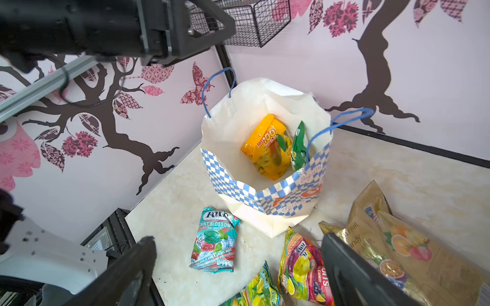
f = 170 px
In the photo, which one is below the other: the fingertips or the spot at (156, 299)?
The spot at (156, 299).
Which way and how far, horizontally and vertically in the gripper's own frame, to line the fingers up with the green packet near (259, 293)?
Right: 4.5 cm, then down: 31.5 cm.
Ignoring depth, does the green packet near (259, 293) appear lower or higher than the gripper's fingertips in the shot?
Lower.
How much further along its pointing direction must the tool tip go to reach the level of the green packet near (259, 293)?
11.9 cm.
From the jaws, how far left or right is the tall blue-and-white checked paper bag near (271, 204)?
Right: 6.4 cm.
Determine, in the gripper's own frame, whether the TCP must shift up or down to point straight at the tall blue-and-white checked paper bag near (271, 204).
Down.
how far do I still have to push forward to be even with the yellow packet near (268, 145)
39.5 cm.
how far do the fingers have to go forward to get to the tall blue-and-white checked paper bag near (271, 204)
17.5 cm.
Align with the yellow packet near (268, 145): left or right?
Right.
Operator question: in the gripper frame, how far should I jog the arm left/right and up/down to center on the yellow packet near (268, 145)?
Right: 9.4 cm, then down: 14.5 cm.
